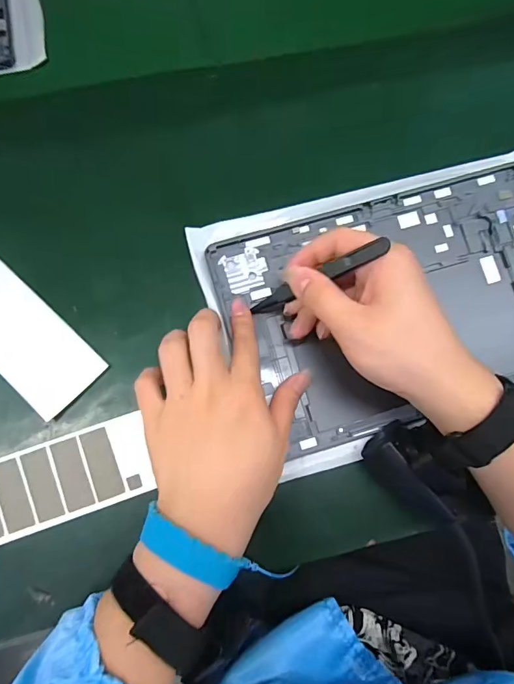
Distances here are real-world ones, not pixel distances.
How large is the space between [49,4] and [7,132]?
121mm

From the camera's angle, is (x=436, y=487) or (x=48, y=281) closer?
(x=436, y=487)

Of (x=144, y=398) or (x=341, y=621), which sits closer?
(x=144, y=398)

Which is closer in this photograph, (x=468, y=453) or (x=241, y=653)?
(x=468, y=453)

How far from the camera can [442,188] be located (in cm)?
34.5

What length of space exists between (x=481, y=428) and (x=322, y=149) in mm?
252

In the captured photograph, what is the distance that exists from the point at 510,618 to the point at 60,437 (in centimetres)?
45.3

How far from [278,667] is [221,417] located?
0.201 meters

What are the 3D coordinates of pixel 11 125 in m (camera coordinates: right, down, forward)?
(-0.190, -0.163, 0.354)

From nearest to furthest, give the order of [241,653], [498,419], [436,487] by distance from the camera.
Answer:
[498,419]
[436,487]
[241,653]

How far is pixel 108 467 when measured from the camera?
0.291 m

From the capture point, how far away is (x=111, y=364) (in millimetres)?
310

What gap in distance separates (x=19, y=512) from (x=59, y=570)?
0.162 ft

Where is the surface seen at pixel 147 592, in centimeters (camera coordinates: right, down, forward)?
(-5.8, 13.4, 20.8)

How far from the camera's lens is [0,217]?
1.074ft

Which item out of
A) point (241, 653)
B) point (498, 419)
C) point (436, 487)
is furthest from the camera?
point (241, 653)

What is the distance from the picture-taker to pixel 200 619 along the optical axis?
21.5cm

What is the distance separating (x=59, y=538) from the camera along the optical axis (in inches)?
10.95

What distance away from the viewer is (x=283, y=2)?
408 millimetres

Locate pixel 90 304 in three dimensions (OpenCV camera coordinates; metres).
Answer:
(-0.123, -0.024, 0.320)

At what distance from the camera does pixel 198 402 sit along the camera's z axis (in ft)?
0.817

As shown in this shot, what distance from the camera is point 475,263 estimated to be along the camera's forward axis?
334mm

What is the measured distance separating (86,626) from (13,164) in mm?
328
